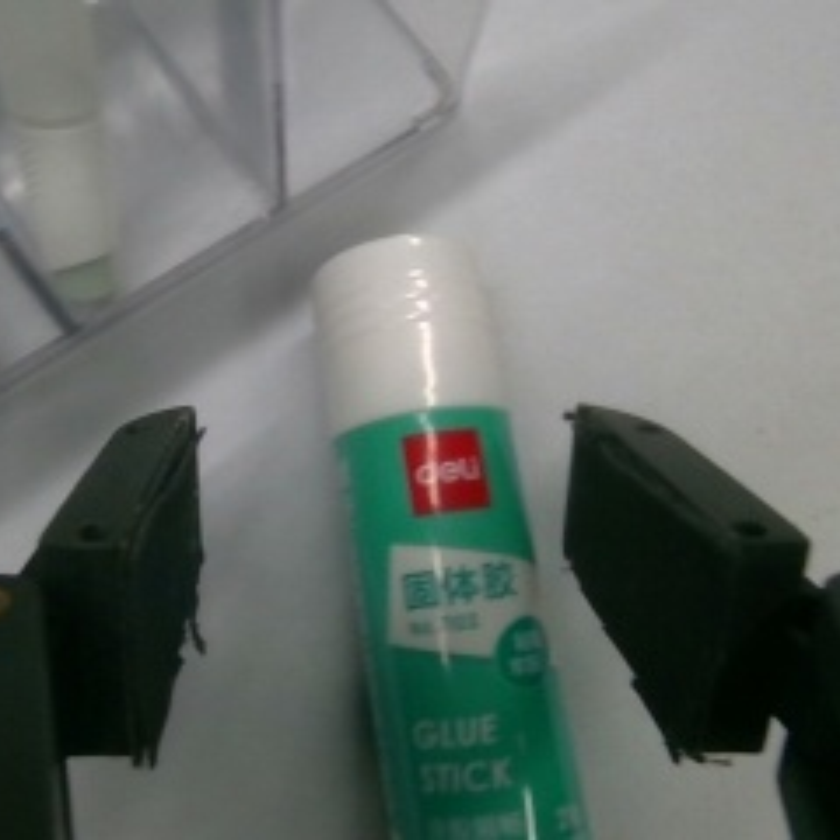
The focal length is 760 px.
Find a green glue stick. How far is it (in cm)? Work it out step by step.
Location: (463, 694)
Edge pixels: (359, 562), (528, 530)
Apparent size = √((528 - 359)² + (562 - 530)²) = 172 px
Real size ≈ 2.2 cm
Distance = focal length × real size / apparent size = 760 × 2.2 / 172 = 9.7 cm
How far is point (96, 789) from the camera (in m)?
0.109
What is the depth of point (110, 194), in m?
0.112
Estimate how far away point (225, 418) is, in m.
0.124
